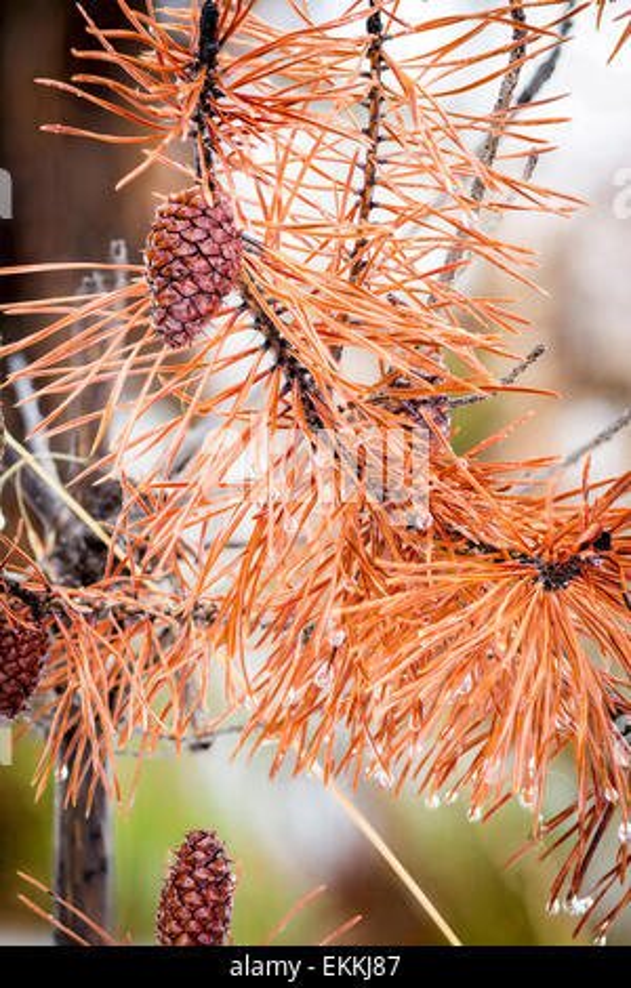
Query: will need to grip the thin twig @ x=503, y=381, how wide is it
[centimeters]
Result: ~0.3 centimeters
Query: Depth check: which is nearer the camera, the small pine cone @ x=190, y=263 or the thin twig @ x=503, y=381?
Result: The small pine cone
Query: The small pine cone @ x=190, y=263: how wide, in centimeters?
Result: ~2.5 centimeters
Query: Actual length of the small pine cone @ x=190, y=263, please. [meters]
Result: ~0.042 meters
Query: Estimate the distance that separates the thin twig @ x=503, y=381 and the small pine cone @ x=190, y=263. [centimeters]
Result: ~12.9 centimeters
